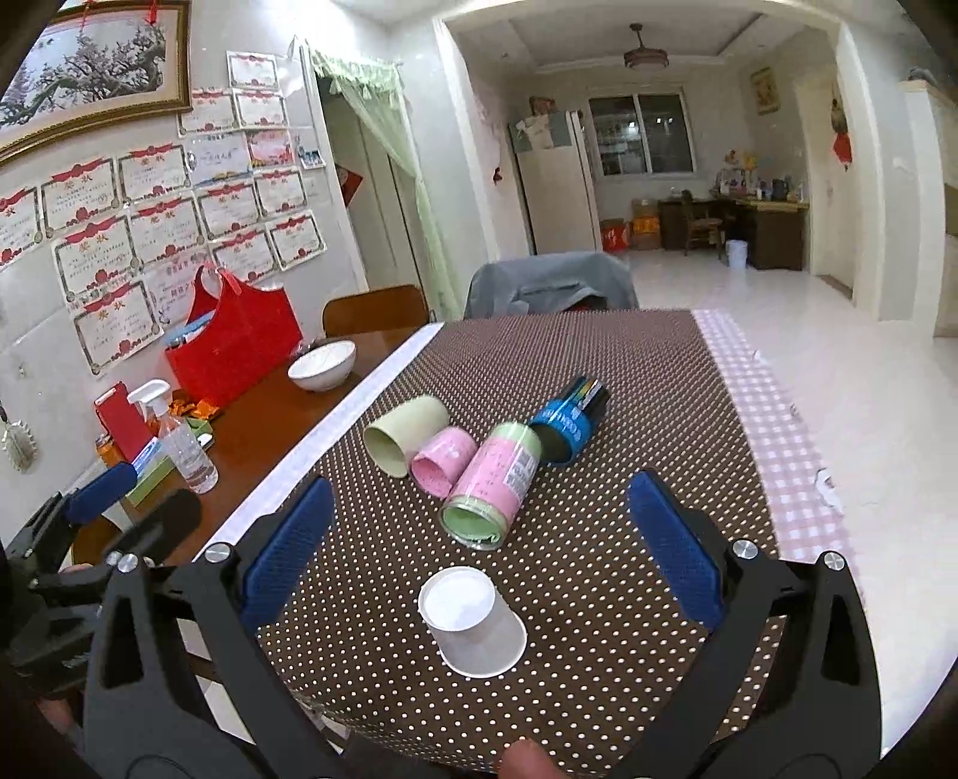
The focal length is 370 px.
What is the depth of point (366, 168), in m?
2.20
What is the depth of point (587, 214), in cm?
351.7
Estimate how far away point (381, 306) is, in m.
1.20
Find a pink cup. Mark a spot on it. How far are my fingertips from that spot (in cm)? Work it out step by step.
Where the fingertips would meet: pixel (483, 473), depth ≈ 12.9 cm
Pink cup: pixel (443, 458), depth ≈ 40.2 cm
Ahead = object depth − fingertip depth = 40.2 − 12.9 = 27.3 cm
Right of the fingertips ≈ -4.2 cm
Down from the fingertips ≈ 6.0 cm
Total distance = √(ahead² + right² + down²) = √(27.3² + (-4.2)² + 6.0²) = 28.3 cm
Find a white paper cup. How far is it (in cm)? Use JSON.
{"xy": [480, 637], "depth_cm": 19.8}
